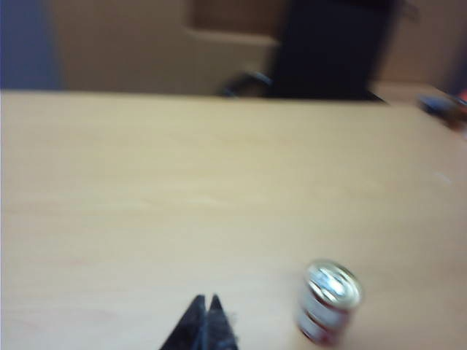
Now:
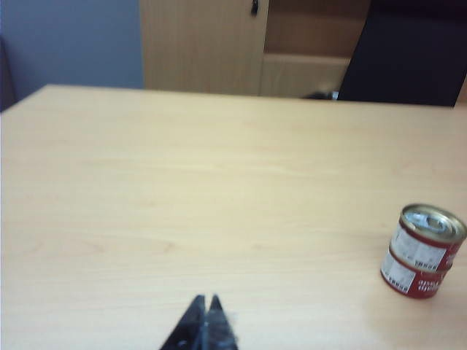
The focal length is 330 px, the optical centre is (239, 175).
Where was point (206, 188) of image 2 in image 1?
[132, 233]
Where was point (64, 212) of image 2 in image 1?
out of view
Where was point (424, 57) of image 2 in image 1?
[346, 43]
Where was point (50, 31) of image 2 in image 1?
out of view
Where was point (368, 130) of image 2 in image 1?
[292, 139]
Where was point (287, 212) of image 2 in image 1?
[213, 256]
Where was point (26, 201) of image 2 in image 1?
out of view
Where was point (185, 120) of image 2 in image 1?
[108, 137]
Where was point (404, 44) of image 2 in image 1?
[328, 29]
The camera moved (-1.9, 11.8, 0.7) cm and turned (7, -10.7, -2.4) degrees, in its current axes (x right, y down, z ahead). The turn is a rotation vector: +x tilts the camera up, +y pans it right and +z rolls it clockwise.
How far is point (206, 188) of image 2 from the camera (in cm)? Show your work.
Same point in image 1: (132, 233)
Lens distortion: small
Without the rotation = (132, 233) rotated by (-7, 10.7, 2.4) degrees = (192, 269)
Parallax in y = 269 - 188 = 81 px
Pixels from centre = 269 - 175 = 94 px
Depth = (focal length × move down - pixels from centre × move ahead) / parallax = (330 × 11.8 - 94 × 0.7) / 81 = (3894 - 65.8) / 81 = 3828.2 / 81 = 47.3 cm
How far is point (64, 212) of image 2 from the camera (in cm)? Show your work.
Same point in image 1: out of view, so can't triangulate
Depth by eye ≈ 39.2 cm
